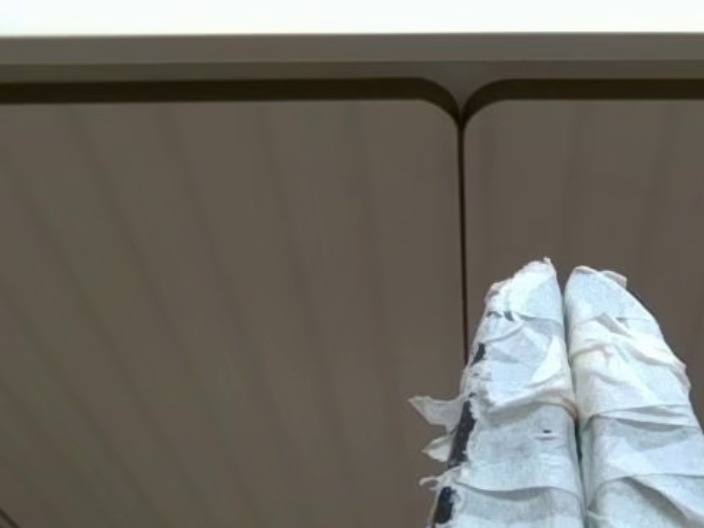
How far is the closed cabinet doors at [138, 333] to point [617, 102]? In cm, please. Straight line: 33.2 cm.
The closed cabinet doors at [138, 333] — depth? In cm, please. Roughly 60.8 cm from the viewpoint.
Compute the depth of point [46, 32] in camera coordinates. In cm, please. I'd estimate 44.3 cm.
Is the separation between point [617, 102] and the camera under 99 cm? yes
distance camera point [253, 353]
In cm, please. That's 61.6 cm.
